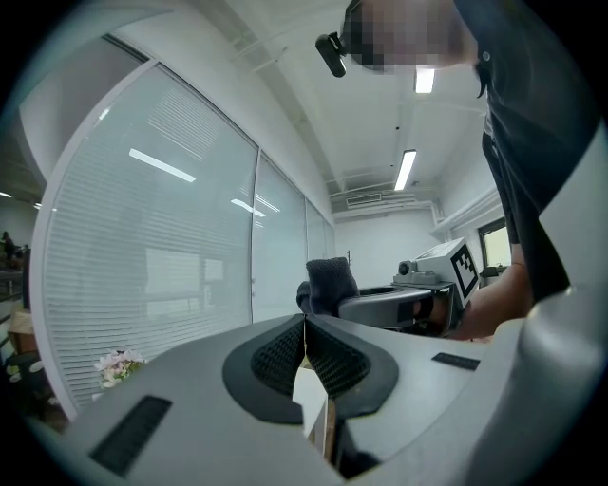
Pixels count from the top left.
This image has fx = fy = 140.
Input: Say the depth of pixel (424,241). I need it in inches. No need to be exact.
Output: 110 inches from the camera.
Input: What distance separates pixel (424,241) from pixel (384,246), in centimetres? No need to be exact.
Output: About 100 centimetres.
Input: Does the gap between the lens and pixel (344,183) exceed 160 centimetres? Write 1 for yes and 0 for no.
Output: 1
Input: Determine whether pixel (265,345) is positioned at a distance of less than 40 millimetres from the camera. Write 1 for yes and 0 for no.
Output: 0
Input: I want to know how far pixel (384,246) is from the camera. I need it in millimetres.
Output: About 3072 millimetres.
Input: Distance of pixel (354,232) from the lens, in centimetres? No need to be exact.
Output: It's roughly 334 centimetres from the lens.
